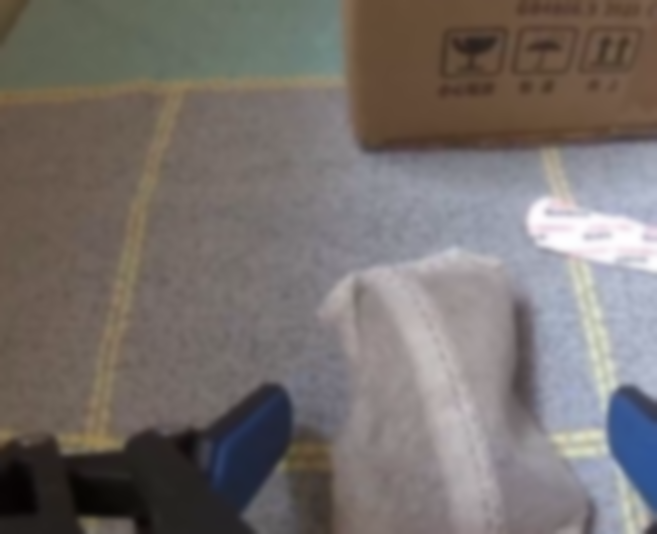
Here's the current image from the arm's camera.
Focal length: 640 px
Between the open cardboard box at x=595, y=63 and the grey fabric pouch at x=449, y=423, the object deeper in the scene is the open cardboard box.
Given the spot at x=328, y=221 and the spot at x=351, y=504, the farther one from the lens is the spot at x=328, y=221.
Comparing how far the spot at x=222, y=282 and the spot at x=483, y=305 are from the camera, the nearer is the spot at x=483, y=305.
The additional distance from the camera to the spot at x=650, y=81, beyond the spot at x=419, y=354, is 1.9 in.
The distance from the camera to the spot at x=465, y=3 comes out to 6.8 in.
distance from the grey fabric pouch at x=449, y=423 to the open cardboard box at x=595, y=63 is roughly 5.2 in
